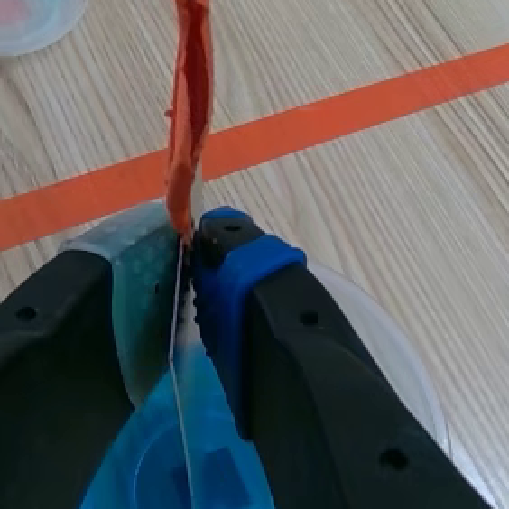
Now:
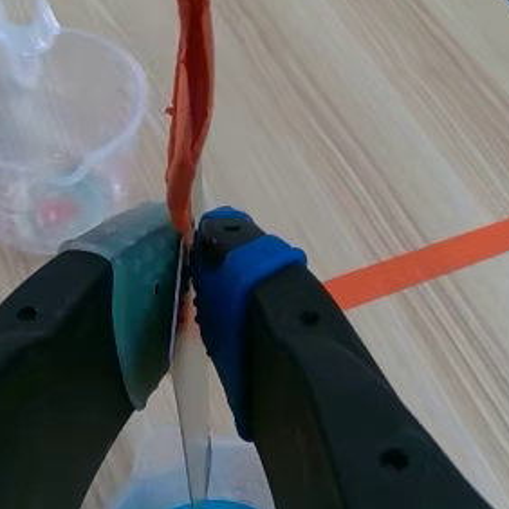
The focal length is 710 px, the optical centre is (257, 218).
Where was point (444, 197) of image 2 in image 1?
[481, 2]
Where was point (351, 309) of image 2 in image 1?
[371, 127]
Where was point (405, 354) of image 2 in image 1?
[438, 179]
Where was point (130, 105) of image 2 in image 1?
out of view
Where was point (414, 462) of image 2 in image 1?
on the gripper
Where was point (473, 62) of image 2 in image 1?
out of view
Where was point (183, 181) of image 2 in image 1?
on the gripper
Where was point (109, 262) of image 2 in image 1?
on the gripper
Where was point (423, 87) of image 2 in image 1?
out of view
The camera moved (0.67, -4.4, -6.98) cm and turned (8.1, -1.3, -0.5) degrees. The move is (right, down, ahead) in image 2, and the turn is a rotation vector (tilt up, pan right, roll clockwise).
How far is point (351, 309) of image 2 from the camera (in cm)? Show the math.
Same point in image 1: (371, 127)
Lens distortion: small
With the camera's turn undone = (371, 127) rotated by (-8.1, 1.3, 0.5) degrees = (387, 229)
Parallax in y = 229 − 309 = -80 px
Pixels from centre = 229 − 218 = 11 px
Depth = (focal length × move down − pixels from centre × move ahead) / parallax = (710 × (-4.4) − 11 × (-6.98)) / (-80) = (-3124 − (-76.78)) / (-80) = -3047.22 / (-80) = 38.1 cm
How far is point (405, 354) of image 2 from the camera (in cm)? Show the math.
Same point in image 1: (438, 179)
Lens distortion: small
With the camera's turn undone = (438, 179) rotated by (-8.1, 1.3, 0.5) degrees = (456, 281)
Parallax in y = 281 − 354 = -73 px
Pixels from centre = 281 − 218 = 63 px
Depth = (focal length × move down − pixels from centre × move ahead) / parallax = (710 × (-4.4) − 63 × (-6.98)) / (-73) = (-3124 − (-439.74)) / (-73) = -2684.26 / (-73) = 36.8 cm
